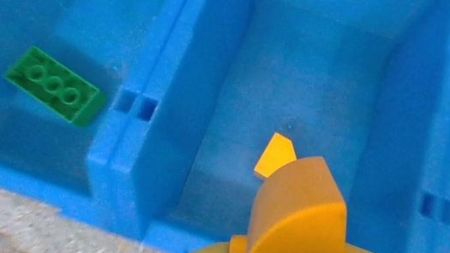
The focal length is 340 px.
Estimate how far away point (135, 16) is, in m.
0.290
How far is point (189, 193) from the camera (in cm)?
25.7
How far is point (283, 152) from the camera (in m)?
0.240
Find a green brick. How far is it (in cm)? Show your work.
Position in the image: (37, 72)
Opposite edges: (19, 61), (96, 114)
Apparent size = √((96 − 19)² + (114 − 61)²) = 93 px
True size ≈ 6.8 cm
Distance from the camera = focal length × true size / apparent size = 340 × 6.8 / 93 = 24.9 cm
